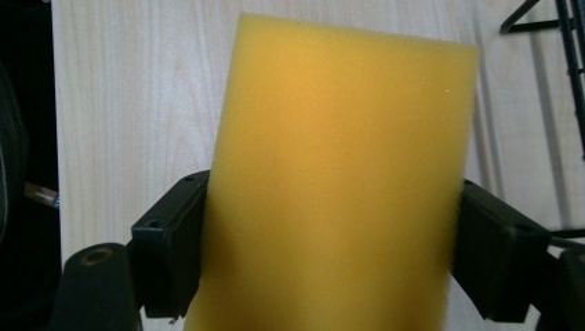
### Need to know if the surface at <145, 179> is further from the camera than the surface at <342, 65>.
Yes

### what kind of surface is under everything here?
a light wood-grain tabletop

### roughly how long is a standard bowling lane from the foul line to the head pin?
it's about 60 feet, or a little over 18 metres.

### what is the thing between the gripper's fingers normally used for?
cleaning and wiping

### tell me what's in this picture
a black gripper is holding a big yellow sponge over a pale wood-grain table, with part of a black wire rack at the right edge.

